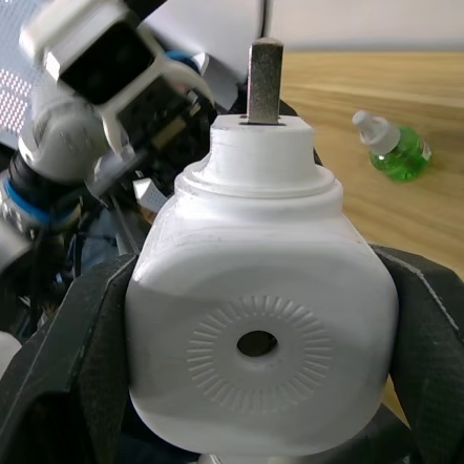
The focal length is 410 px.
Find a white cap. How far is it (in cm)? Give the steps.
Pixel: (379, 133)
Endpoints: (363, 142), (386, 119)
Size in the image = sqrt((386 - 363)^2 + (142 - 119)^2) = 33 px
Physical size ≈ 2.6 cm
Distance = focal length * physical size / size in the image = 410 * 2.6 / 33 = 32.3 cm
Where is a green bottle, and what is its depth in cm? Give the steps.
Pixel: (400, 152)
Endpoints: (374, 164), (399, 127)
Size in the image = sqrt((399 - 374)^2 + (164 - 127)^2) = 45 px
Physical size ≈ 3.8 cm
Distance = focal length * physical size / size in the image = 410 * 3.8 / 45 = 34.6 cm
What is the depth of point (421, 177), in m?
0.36
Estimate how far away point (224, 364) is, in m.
0.08
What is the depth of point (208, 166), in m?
0.09
